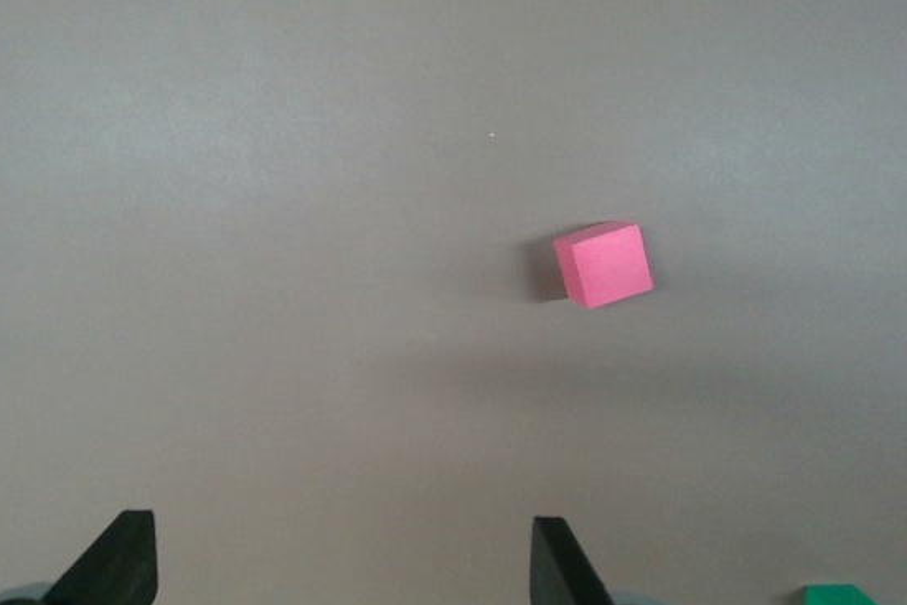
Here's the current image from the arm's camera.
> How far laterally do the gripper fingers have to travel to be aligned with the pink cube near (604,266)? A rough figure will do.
I need to move sideways to line up with the pink cube near (604,266), and the move is 8 in right.
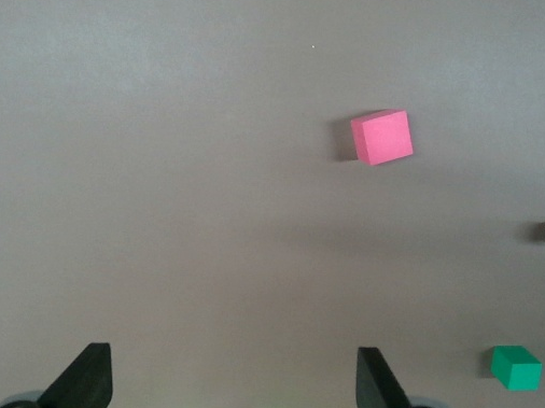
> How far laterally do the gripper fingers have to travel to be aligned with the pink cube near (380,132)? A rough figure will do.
I need to move sideways to line up with the pink cube near (380,132), and the move is 7 in right.
